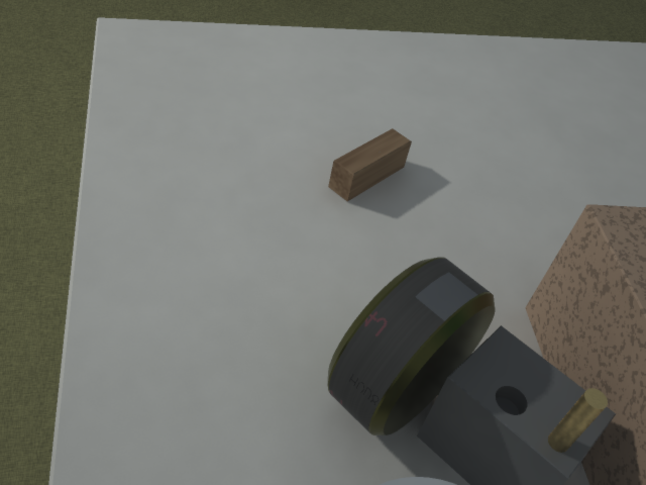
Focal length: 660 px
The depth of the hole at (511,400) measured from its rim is 1.0cm.
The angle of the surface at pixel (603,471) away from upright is 0°.
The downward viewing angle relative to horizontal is 46°.
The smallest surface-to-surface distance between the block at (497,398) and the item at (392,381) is 0.5cm.
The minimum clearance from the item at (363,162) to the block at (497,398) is 14.6cm.
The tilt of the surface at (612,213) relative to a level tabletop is 0°.
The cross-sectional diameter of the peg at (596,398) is 0.9cm.
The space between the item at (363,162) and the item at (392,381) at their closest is 10.9cm.
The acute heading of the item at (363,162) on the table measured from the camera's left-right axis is 45°.
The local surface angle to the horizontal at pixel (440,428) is 90°.
